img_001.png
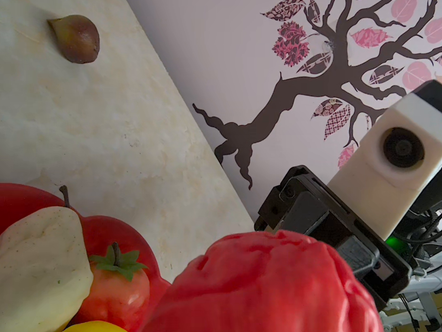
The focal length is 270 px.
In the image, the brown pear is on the left.
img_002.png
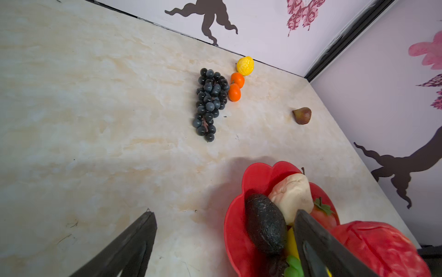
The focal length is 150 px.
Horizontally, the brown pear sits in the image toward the right.
